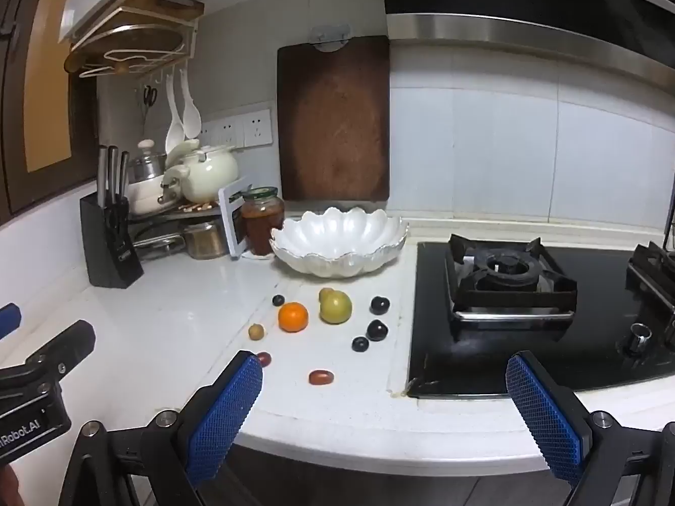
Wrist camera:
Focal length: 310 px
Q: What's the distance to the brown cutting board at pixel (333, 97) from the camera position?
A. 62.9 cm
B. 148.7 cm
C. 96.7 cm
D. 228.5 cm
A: A
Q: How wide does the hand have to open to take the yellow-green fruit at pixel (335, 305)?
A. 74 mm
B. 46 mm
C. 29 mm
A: B
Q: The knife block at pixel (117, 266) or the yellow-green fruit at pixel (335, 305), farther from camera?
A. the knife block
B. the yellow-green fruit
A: A
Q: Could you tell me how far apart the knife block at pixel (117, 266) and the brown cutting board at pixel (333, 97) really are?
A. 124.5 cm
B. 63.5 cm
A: B
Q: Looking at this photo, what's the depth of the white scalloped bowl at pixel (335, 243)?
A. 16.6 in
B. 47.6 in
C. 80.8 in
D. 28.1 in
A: D
